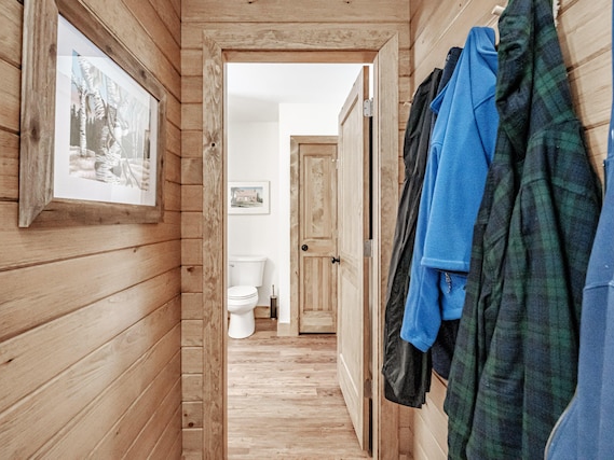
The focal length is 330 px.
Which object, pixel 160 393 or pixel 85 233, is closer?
pixel 85 233

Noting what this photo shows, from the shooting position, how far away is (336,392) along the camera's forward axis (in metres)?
2.37

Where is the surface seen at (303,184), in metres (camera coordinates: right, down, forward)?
(-0.04, -0.49, 3.59)

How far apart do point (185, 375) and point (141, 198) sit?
0.89 metres

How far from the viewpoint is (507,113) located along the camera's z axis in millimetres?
694

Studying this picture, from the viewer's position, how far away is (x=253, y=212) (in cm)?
394

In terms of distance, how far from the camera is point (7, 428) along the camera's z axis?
590mm

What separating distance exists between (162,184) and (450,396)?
1153 mm

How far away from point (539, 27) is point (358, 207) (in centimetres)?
116

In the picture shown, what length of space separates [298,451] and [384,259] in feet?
3.79

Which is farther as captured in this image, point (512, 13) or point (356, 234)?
point (356, 234)

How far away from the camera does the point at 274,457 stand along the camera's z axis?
68.3 inches

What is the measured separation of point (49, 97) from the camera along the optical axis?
66 centimetres

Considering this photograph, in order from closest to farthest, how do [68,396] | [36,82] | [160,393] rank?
[36,82] → [68,396] → [160,393]

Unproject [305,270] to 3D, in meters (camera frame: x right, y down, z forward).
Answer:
(-0.02, 0.44, 3.56)

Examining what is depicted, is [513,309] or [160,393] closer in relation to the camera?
[513,309]

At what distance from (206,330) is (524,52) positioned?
1.46 m

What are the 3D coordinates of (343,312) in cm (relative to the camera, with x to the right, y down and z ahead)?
(25, 57, 227)

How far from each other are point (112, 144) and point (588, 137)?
3.71 feet

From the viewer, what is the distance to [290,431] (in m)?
1.93

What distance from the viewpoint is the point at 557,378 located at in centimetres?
58

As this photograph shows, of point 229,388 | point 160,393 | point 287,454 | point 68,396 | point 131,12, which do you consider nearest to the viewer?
point 68,396

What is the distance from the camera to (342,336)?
2.30m
